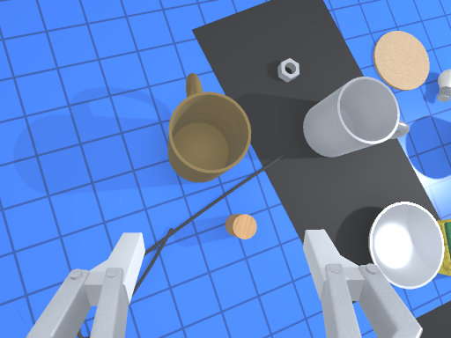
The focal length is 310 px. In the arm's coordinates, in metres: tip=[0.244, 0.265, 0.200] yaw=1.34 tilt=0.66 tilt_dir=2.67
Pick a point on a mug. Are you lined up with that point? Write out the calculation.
Mug: pixel (206, 134)
Where the gripper would land if it went straight down: (188, 223)
Offset right in the image: about 0.023 m
Offset up in the image: about 0.112 m
Image right, in the arm's axes = (cos(yaw), sin(yaw)) = (cos(1.34), sin(1.34)) = (0.229, 0.973)
Image up, in the arm's axes = (-sin(yaw), cos(yaw)) = (-0.973, 0.229)
Move = offset right * image right + offset up * image up = 0.023 * (0.229, 0.973) + 0.112 * (-0.973, 0.229) = (-0.104, 0.048) m
Target = tip + move = (0.244, 0.265) + (-0.104, 0.048) = (0.140, 0.313) m
Length of the move = sqrt((-0.104)^2 + 0.048^2) = 0.115 m
Lined up (within 0.02 m)? 0.115 >= 0.02, so no
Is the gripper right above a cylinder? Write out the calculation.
Cylinder: pixel (240, 225)
Where the gripper would land if it went straight down: (188, 223)
Offset right in the image: about 0.055 m
Offset up in the image: about -0.002 m
Image right, in the arm's axes = (cos(yaw), sin(yaw)) = (cos(1.34), sin(1.34)) = (0.229, 0.973)
Image up, in the arm's axes = (-sin(yaw), cos(yaw)) = (-0.973, 0.229)
Move = offset right * image right + offset up * image up = 0.055 * (0.229, 0.973) + (-0.002) * (-0.973, 0.229) = (0.015, 0.053) m
Target = tip + move = (0.244, 0.265) + (0.015, 0.053) = (0.259, 0.318) m
Length of the move = sqrt(0.015^2 + 0.053^2) = 0.055 m
Lined up (within 0.02 m)? 0.055 >= 0.02, so no
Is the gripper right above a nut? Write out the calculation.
Nut: pixel (292, 66)
Where the gripper would land if it went straight down: (188, 223)
Offset right in the image: about 0.143 m
Offset up in the image: about 0.212 m
Image right, in the arm's axes = (cos(yaw), sin(yaw)) = (cos(1.34), sin(1.34)) = (0.229, 0.973)
Image up, in the arm's axes = (-sin(yaw), cos(yaw)) = (-0.973, 0.229)
Move = offset right * image right + offset up * image up = 0.143 * (0.229, 0.973) + 0.212 * (-0.973, 0.229) = (-0.174, 0.188) m
Target = tip + move = (0.244, 0.265) + (-0.174, 0.188) = (0.070, 0.453) m
Length of the move = sqrt((-0.174)^2 + 0.188^2) = 0.256 m
Lined up (within 0.02 m)? 0.256 >= 0.02, so no
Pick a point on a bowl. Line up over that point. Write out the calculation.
Bowl: pixel (406, 245)
Where the gripper would land if it went straight down: (188, 223)
Offset right in the image: about 0.301 m
Offset up in the image: about -0.037 m
Image right, in the arm's axes = (cos(yaw), sin(yaw)) = (cos(1.34), sin(1.34)) = (0.229, 0.973)
Image up, in the arm's axes = (-sin(yaw), cos(yaw)) = (-0.973, 0.229)
Move = offset right * image right + offset up * image up = 0.301 * (0.229, 0.973) + (-0.037) * (-0.973, 0.229) = (0.105, 0.284) m
Target = tip + move = (0.244, 0.265) + (0.105, 0.284) = (0.349, 0.549) m
Length of the move = sqrt(0.105^2 + 0.284^2) = 0.303 m
Lined up to begin with (within 0.02 m)? 0.303 >= 0.02, so no
